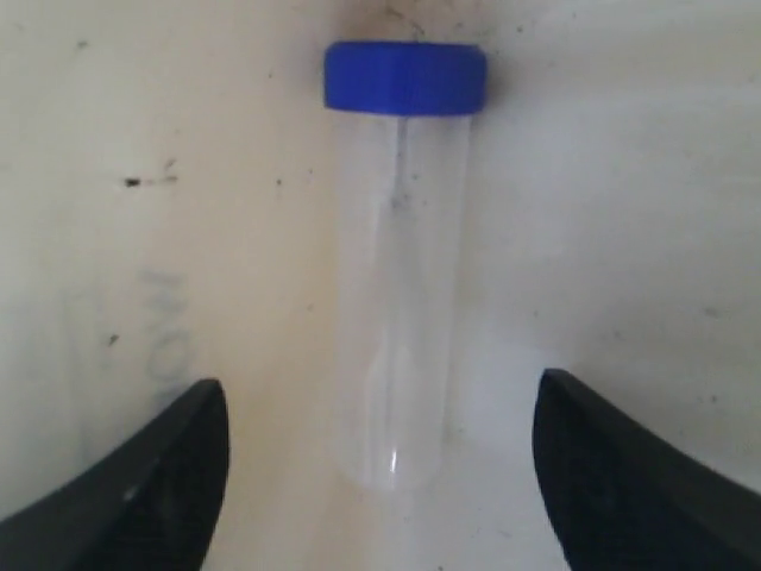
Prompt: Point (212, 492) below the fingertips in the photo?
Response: Yes.

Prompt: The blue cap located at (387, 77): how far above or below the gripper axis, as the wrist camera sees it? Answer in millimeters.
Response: That's 66mm up, gripper frame.

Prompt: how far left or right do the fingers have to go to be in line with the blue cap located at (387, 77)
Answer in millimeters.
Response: Roughly 2mm right.

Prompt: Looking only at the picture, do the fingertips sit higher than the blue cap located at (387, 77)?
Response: No.

